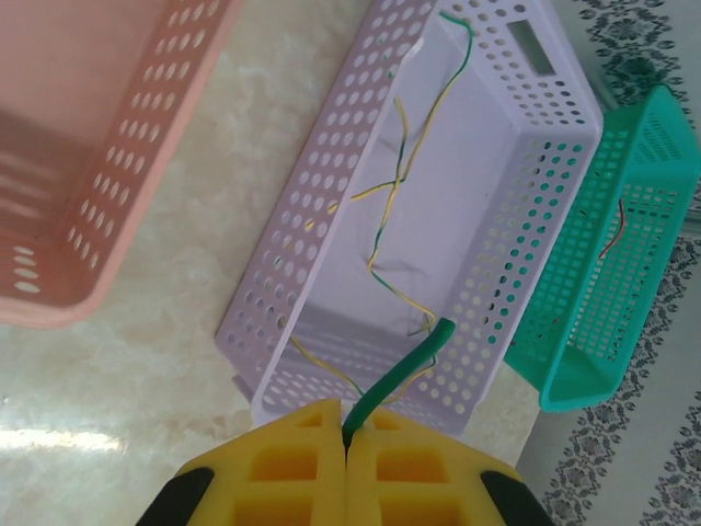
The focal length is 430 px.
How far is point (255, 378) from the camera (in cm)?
24.5
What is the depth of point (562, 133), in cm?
42.8
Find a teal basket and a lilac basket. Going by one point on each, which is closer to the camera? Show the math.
Teal basket: pixel (607, 295), depth ~ 62.5 cm
Lilac basket: pixel (485, 197), depth ~ 45.5 cm
Depths: 45.5 < 62.5
Closer: lilac basket
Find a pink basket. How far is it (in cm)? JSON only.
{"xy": [105, 76], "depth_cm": 22.0}
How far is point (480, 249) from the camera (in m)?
0.452
